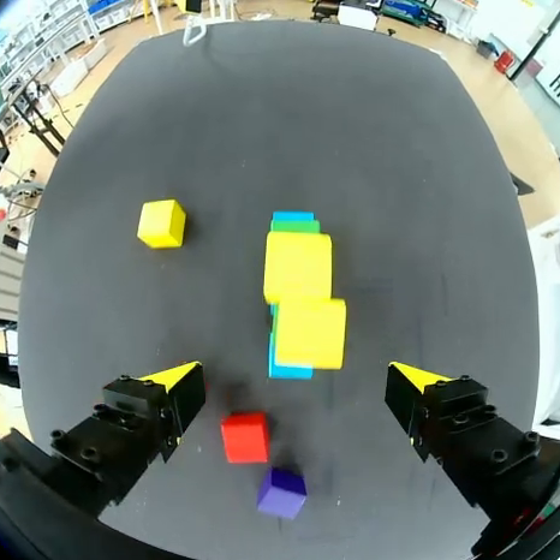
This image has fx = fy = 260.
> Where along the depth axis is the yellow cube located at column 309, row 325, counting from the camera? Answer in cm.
It's roughly 10.9 centimetres from the lens.
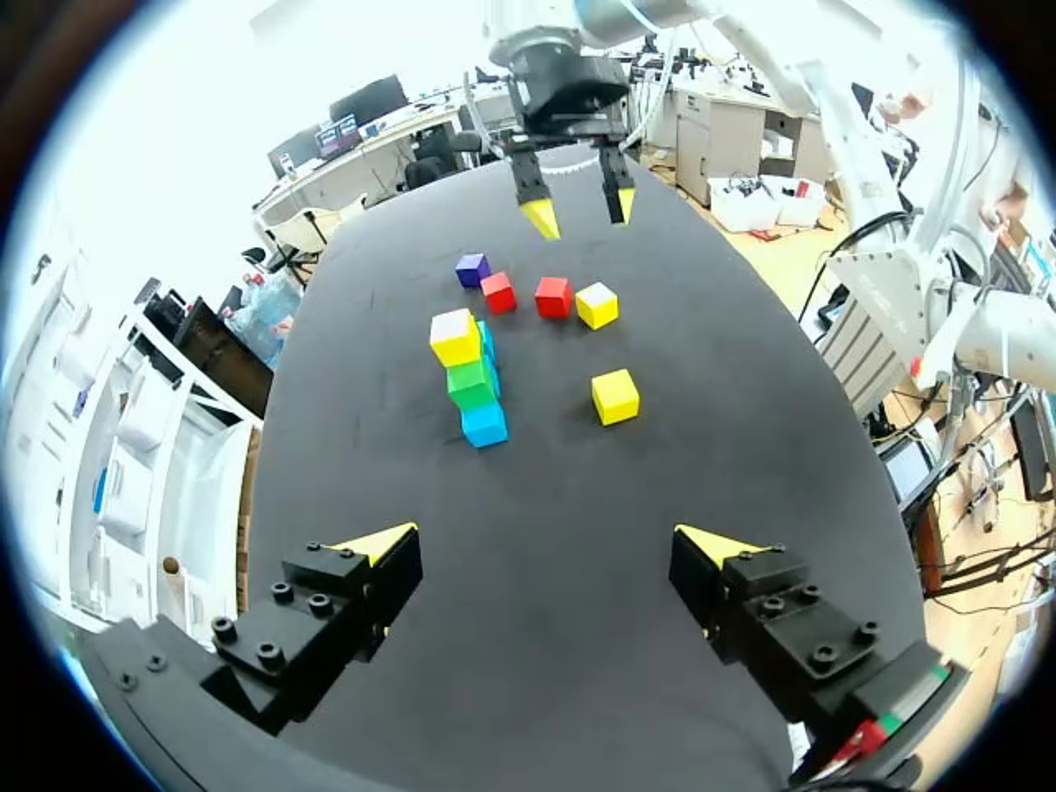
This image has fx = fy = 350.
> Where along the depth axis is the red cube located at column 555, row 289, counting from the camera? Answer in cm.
It's roughly 34.5 centimetres from the lens.
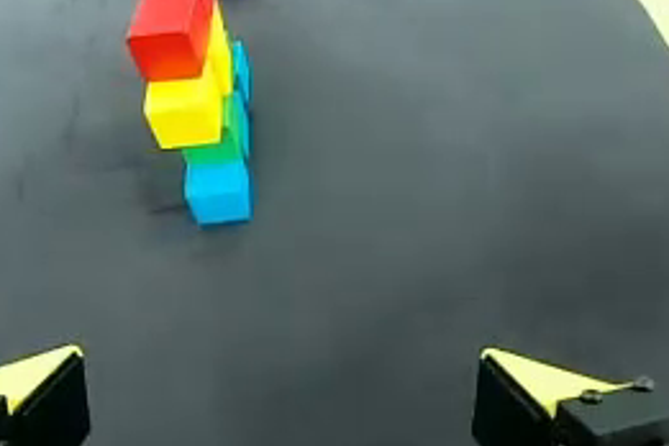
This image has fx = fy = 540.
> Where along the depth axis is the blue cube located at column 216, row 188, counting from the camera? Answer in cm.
It's roughly 28.9 centimetres from the lens.
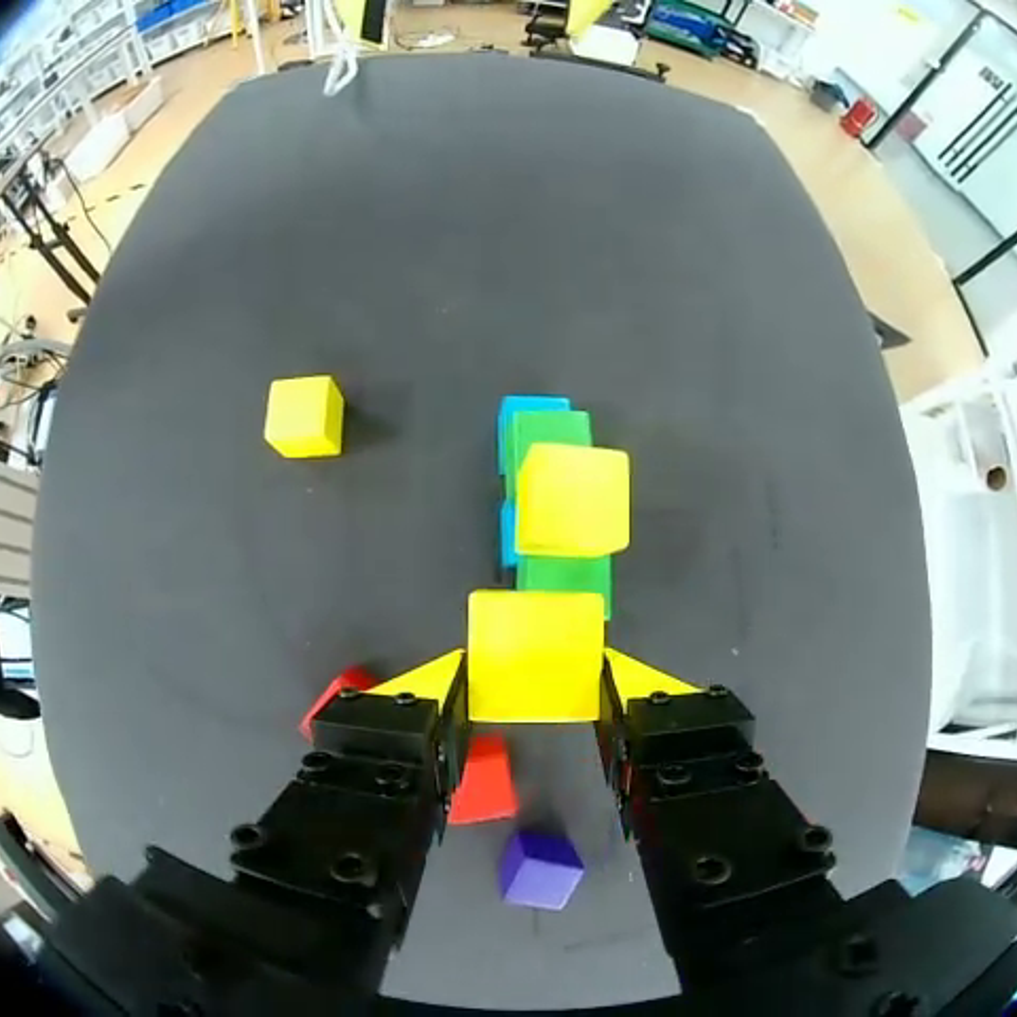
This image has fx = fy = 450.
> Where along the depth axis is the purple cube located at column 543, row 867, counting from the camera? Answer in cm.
It's roughly 14.6 centimetres from the lens.
